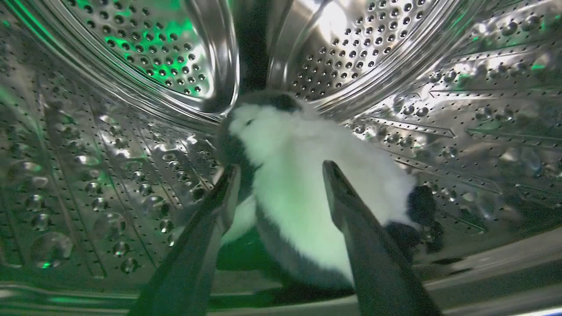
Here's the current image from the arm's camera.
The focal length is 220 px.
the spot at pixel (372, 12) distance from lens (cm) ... 25.5
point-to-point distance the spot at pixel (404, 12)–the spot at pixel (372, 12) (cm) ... 4.0
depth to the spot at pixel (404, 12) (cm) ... 25.4
